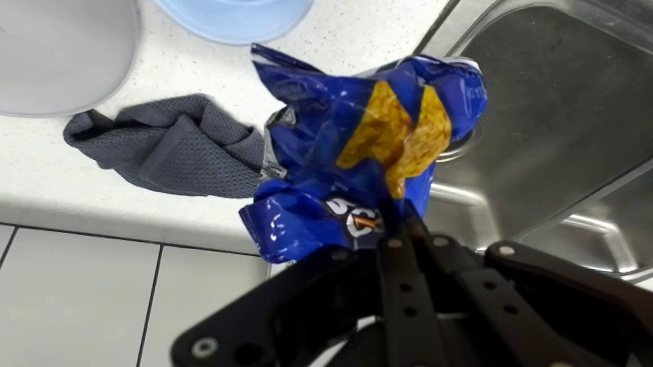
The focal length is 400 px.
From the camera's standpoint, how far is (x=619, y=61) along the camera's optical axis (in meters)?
0.44

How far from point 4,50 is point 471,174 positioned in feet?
2.18

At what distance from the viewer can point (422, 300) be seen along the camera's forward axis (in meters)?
0.09

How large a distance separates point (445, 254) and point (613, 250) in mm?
913

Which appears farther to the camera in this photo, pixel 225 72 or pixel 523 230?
pixel 523 230

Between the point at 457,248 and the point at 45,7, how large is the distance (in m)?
0.38

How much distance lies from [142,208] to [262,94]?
0.937 ft

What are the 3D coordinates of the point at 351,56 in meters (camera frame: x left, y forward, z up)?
(-0.024, 0.384, 0.121)

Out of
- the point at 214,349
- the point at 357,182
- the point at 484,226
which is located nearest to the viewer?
the point at 214,349

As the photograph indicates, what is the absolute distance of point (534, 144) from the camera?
2.136 feet

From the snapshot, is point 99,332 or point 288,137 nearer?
point 288,137

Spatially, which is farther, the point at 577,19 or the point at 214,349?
the point at 577,19

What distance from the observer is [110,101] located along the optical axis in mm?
414

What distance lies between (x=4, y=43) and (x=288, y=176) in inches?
14.14

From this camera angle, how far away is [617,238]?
0.83 m

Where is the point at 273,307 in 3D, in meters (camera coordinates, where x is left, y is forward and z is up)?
(0.013, 0.098, -0.030)

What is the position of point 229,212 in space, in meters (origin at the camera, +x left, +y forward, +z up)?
(0.143, 0.593, -0.043)

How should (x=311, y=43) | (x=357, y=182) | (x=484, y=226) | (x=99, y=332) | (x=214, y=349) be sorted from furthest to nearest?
(x=484, y=226)
(x=99, y=332)
(x=311, y=43)
(x=357, y=182)
(x=214, y=349)

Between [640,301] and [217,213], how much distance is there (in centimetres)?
55.0

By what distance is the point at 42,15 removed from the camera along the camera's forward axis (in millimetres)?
337

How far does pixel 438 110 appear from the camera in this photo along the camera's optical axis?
0.14m

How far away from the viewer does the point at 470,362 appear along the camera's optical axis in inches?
3.30

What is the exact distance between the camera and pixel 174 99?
16.16 inches
